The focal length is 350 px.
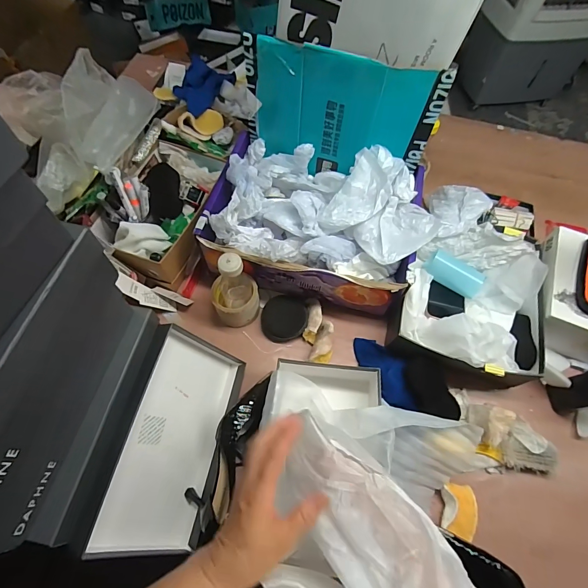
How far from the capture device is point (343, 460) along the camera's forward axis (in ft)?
1.27

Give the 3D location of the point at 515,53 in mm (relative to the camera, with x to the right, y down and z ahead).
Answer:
(1134, -1230, 1771)

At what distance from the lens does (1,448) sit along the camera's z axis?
31.1cm

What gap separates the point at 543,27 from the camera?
5.431 feet

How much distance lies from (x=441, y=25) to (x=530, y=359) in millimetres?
561

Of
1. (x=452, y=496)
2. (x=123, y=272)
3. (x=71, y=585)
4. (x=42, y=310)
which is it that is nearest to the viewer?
(x=42, y=310)

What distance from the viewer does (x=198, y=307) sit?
0.73 meters

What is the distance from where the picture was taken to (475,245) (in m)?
0.71

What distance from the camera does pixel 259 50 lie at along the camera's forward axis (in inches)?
23.95

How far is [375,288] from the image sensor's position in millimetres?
622

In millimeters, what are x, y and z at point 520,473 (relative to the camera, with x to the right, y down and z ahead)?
(392, 310, 598)

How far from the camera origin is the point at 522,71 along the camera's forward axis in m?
1.85

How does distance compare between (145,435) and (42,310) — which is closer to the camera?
(42,310)

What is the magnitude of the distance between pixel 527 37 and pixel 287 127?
1.78 meters

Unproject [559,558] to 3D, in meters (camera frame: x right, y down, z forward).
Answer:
(0.424, 0.423, 0.553)

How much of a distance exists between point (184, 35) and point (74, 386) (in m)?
2.59

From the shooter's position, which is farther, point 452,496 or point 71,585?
point 71,585

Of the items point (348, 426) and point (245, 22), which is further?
point (245, 22)

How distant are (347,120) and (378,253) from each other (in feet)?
0.86

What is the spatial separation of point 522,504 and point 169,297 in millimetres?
741

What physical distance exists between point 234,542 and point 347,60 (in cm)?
67.6

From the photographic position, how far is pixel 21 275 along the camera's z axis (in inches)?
11.77

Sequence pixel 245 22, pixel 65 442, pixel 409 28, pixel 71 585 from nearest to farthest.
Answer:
pixel 65 442 → pixel 409 28 → pixel 71 585 → pixel 245 22
